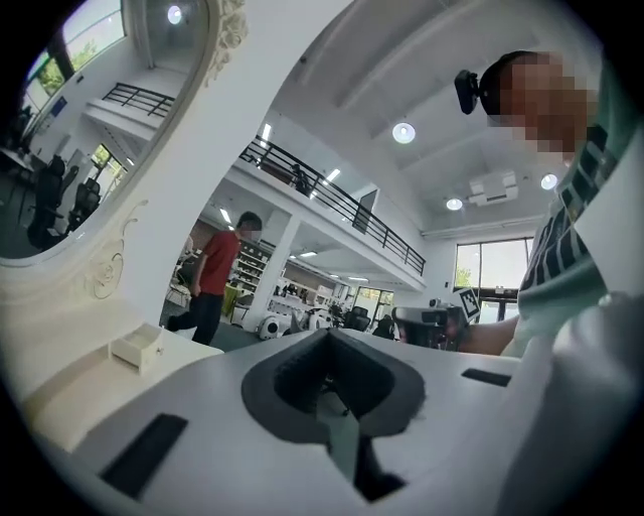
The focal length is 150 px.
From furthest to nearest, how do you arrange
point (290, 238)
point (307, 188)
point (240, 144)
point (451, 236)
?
point (451, 236) → point (307, 188) → point (290, 238) → point (240, 144)

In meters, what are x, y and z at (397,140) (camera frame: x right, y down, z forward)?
(1.737, -2.709, 2.841)

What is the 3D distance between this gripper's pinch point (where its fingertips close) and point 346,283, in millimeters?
6100

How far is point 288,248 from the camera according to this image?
279.1 centimetres

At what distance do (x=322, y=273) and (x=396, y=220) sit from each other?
3380 millimetres

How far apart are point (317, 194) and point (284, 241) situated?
65.63 inches

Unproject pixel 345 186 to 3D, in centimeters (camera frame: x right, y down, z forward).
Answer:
(82.7, -261.4, 539.9)

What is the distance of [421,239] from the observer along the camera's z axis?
18.169ft

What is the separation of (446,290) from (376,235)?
3202 millimetres

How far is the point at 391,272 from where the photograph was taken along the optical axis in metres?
4.246

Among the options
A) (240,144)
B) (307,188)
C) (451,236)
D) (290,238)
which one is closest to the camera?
(240,144)

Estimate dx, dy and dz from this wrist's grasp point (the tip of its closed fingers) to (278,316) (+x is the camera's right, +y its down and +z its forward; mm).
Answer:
(-808, 1017, 2403)

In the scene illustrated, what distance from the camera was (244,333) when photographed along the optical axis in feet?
7.390

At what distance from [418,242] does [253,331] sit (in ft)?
20.030

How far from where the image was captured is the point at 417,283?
486.8 cm

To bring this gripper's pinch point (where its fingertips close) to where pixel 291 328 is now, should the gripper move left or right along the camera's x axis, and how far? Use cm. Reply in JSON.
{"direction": "left", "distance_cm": 43.1}

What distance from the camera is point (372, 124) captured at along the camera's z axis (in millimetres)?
3572

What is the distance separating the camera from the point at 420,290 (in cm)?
495.3

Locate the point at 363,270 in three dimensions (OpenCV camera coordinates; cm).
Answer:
(134.9, 48.2, 500.2)

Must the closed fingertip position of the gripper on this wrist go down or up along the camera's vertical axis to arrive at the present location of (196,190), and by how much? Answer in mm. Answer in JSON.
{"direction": "up", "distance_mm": 374}

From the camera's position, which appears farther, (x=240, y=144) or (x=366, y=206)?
(x=366, y=206)

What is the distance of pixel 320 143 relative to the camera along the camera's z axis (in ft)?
13.060

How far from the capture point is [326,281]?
19.677ft

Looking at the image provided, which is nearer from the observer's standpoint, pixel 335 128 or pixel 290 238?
pixel 290 238

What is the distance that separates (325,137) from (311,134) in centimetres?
41.1

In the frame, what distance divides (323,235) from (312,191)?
3.479 feet
